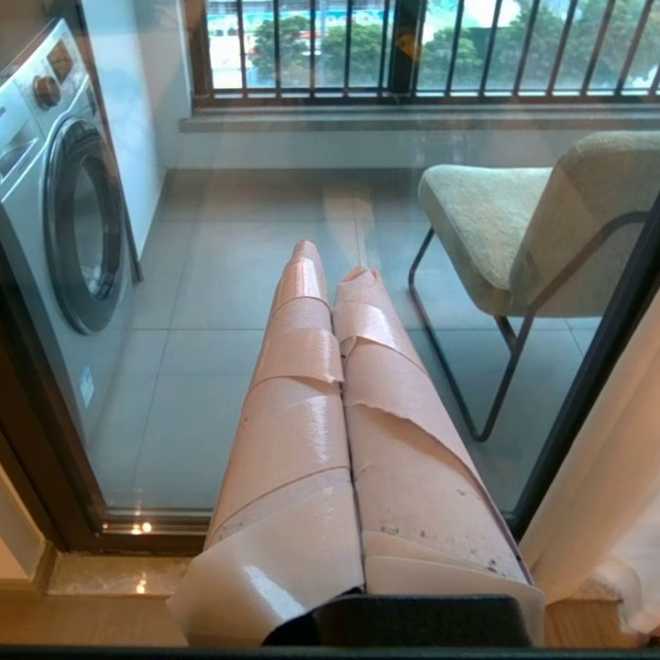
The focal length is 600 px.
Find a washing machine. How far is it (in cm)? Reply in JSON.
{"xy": [35, 138], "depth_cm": 72.5}
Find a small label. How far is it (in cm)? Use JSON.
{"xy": [88, 377], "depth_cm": 104.1}
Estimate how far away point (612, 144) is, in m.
0.675
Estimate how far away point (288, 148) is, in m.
0.725
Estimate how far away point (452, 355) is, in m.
0.955
